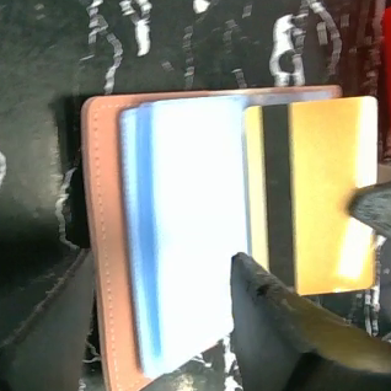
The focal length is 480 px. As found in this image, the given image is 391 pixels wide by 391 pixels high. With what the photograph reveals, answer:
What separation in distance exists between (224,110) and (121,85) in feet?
0.142

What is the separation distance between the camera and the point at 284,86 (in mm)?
227

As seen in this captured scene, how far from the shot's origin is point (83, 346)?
12.7 cm

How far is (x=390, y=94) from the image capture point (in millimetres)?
313

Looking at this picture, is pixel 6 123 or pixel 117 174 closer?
pixel 6 123

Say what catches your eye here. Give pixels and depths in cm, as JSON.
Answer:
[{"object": "gold credit card", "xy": [323, 195], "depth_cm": 20.7}]

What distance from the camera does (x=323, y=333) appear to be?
84 millimetres

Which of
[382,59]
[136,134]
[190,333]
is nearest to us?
[136,134]

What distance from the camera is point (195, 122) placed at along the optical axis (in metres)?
0.170

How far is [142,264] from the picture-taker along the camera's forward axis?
6.33 inches

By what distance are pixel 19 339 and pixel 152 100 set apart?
102 mm

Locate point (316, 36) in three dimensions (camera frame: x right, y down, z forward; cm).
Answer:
(6.0, -8.0, 24.4)

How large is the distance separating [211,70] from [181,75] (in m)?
0.017

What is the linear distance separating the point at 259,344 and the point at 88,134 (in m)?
0.078

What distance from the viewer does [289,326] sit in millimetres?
88

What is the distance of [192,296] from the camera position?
179mm

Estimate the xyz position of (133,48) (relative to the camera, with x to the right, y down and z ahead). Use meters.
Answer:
(-0.021, -0.050, 0.162)

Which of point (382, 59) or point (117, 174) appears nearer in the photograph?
point (117, 174)
